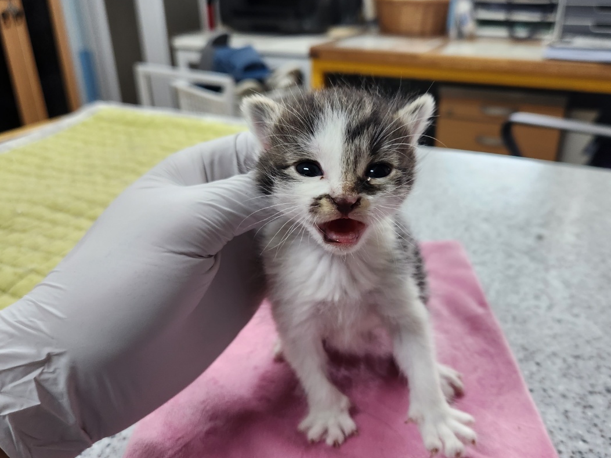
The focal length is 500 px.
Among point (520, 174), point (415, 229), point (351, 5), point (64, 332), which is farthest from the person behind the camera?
point (351, 5)

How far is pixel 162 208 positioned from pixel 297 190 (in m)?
0.16

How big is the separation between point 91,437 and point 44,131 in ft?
2.22

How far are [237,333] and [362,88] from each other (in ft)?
1.30

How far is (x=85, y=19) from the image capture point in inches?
33.9

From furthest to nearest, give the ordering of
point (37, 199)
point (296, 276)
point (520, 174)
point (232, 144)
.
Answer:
point (520, 174)
point (37, 199)
point (232, 144)
point (296, 276)

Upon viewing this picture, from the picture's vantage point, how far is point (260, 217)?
666mm

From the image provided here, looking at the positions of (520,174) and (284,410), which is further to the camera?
(520,174)

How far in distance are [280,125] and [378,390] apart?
39cm

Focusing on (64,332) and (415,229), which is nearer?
(64,332)

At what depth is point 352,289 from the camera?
0.61 m

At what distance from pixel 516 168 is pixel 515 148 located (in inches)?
11.3

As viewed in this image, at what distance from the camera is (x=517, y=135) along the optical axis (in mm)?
2110

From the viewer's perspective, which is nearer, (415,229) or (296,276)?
(296,276)

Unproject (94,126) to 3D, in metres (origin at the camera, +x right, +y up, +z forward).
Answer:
(-0.52, 0.25, 1.29)

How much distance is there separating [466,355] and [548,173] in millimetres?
832

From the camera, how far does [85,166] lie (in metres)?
1.13

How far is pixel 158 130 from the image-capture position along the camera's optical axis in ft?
4.43

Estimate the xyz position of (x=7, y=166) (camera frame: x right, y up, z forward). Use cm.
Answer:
(-53, 11, 93)

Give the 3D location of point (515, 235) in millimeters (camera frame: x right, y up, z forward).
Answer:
(475, -14, 1109)

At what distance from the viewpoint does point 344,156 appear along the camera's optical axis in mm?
554

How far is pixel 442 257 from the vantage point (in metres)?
1.00

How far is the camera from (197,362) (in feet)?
2.18
